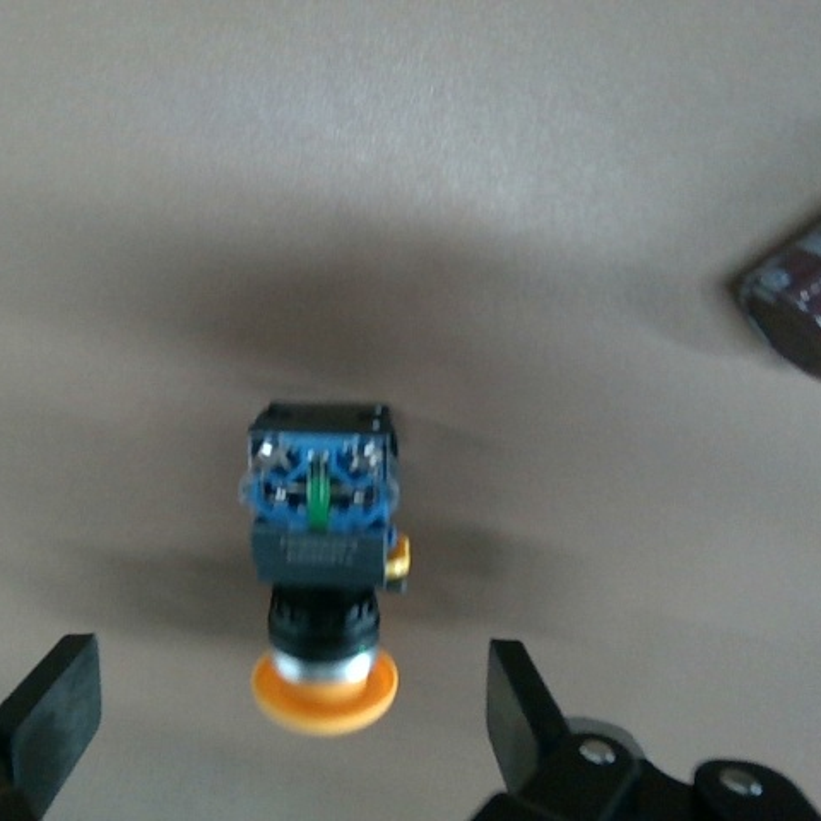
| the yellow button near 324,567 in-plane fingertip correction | 0.6 centimeters right / 2.3 centimeters up |
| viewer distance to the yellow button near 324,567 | 16.0 centimeters |
